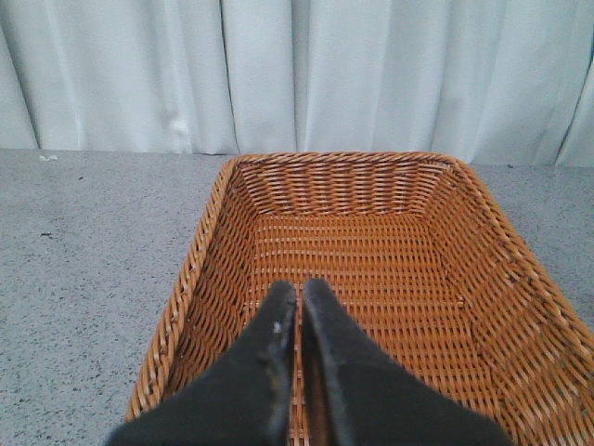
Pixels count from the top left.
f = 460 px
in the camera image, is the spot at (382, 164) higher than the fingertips yes
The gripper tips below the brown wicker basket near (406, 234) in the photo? yes
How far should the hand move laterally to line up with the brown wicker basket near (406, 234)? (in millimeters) 108 to the right
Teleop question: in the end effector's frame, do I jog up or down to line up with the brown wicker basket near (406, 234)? down
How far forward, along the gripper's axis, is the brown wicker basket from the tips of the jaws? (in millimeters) 297
